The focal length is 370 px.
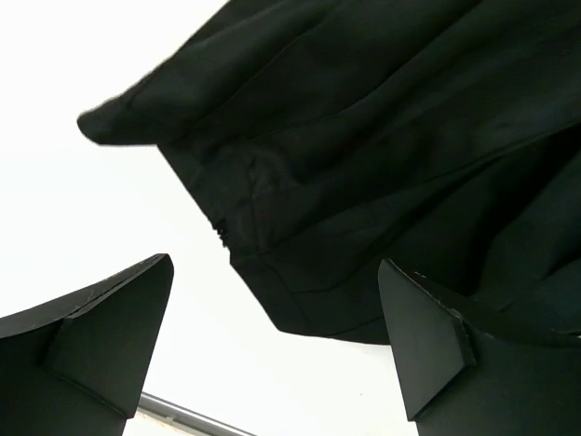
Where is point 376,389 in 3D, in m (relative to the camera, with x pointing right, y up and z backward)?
(0.073, -0.146, -0.306)

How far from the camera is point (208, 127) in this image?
24.1 cm

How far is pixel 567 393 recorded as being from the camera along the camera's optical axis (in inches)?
2.10

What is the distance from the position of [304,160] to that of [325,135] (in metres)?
0.024

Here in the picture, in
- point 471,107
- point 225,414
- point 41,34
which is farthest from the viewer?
point 225,414

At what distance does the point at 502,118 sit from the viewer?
175 millimetres

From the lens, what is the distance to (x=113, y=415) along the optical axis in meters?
0.100

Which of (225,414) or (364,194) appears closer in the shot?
(364,194)

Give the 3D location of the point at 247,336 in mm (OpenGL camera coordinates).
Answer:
(-39, -107, -326)

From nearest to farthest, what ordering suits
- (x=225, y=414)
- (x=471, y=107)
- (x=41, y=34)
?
(x=471, y=107), (x=41, y=34), (x=225, y=414)

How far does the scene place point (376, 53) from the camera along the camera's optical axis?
18.1cm

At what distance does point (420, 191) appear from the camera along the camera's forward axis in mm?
194

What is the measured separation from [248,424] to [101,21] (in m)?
0.380

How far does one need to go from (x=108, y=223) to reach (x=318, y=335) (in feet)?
0.689

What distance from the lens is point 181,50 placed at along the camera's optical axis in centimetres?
19.8

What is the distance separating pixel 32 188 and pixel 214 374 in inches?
9.77

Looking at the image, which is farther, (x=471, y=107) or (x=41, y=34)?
(x=41, y=34)

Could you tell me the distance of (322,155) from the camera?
0.228 meters

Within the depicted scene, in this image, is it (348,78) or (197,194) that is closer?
(348,78)

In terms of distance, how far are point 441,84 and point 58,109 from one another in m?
0.293

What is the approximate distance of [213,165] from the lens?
26.9 centimetres

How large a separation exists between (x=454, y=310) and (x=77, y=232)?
1.143 ft

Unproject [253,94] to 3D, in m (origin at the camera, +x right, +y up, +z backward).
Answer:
(-0.021, 0.070, -0.208)
